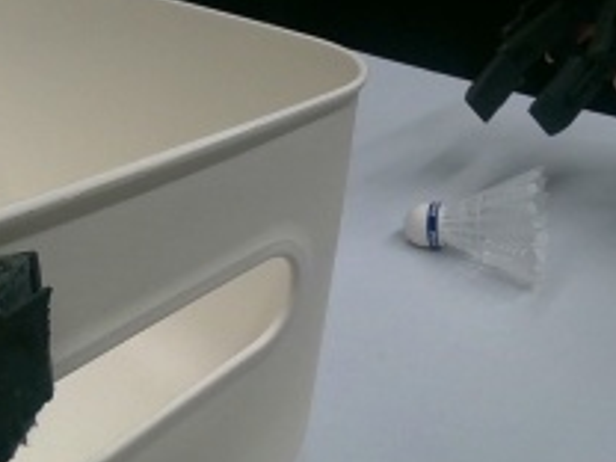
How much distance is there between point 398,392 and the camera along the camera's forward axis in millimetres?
277

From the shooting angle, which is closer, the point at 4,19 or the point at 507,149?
the point at 4,19

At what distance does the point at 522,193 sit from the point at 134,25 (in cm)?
23.5

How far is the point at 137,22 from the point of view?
0.766 ft

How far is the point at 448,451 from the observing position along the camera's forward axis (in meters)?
0.25

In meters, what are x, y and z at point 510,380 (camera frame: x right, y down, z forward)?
(0.092, 0.068, 0.291)

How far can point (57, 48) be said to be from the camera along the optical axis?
26.8cm

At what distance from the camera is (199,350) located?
0.891 ft

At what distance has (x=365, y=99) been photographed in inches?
23.77

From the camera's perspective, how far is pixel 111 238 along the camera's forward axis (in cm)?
11.2

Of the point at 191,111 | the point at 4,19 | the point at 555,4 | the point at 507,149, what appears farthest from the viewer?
the point at 507,149

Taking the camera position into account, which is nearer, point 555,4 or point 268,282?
point 268,282

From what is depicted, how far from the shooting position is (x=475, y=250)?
376mm

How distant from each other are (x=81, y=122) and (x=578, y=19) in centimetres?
29.5

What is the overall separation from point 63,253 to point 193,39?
13.3cm

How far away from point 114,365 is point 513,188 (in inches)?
9.39

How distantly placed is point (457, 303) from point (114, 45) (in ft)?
0.69

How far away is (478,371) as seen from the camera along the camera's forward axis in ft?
0.96

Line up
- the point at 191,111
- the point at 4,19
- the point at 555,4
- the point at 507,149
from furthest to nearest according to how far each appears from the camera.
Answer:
1. the point at 507,149
2. the point at 555,4
3. the point at 4,19
4. the point at 191,111

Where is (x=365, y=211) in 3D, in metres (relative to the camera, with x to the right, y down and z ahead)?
(0.037, -0.012, 0.416)

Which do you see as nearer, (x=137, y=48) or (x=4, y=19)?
(x=137, y=48)

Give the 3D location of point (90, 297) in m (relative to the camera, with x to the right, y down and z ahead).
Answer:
(-0.039, 0.012, 0.114)

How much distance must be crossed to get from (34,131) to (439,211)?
22.3 cm
